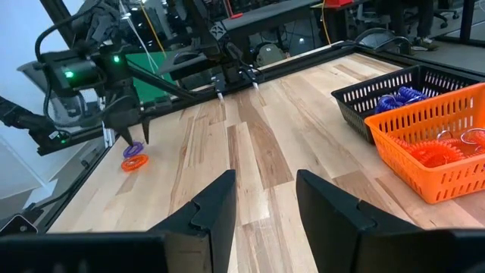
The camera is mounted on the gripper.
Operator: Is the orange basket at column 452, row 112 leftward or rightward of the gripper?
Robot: Right.
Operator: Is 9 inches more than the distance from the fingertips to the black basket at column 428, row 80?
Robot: No.
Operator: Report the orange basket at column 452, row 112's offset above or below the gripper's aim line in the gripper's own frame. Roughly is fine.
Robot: 2 centimetres down.
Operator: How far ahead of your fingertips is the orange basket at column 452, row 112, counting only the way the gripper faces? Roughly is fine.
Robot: 20 centimetres.
